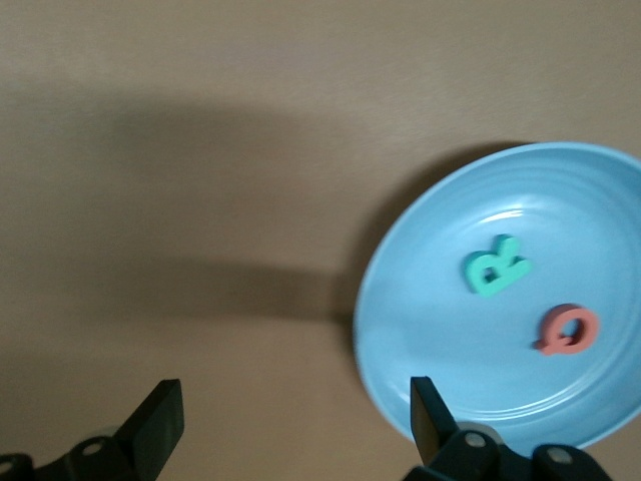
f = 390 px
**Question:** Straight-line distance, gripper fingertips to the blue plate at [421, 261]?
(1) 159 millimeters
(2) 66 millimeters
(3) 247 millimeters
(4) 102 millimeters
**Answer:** 4

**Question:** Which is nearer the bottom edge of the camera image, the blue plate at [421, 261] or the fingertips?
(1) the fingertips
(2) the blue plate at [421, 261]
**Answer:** 1

